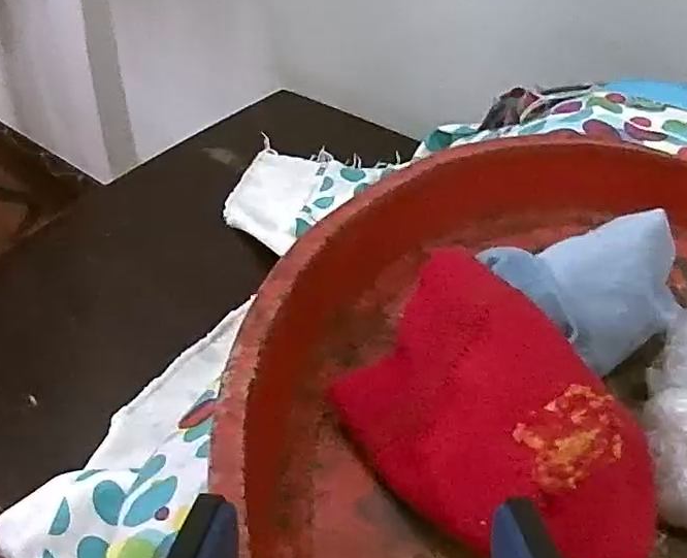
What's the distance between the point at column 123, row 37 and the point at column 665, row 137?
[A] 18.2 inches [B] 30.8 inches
[B] 30.8 inches
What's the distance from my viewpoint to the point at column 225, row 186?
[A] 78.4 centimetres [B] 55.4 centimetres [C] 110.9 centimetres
[B] 55.4 centimetres
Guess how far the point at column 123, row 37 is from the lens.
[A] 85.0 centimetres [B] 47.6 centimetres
[A] 85.0 centimetres
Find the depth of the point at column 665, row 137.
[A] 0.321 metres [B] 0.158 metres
[A] 0.321 metres
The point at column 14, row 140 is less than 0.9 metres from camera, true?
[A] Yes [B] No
[B] No
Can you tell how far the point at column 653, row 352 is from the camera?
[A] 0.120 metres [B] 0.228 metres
[B] 0.228 metres
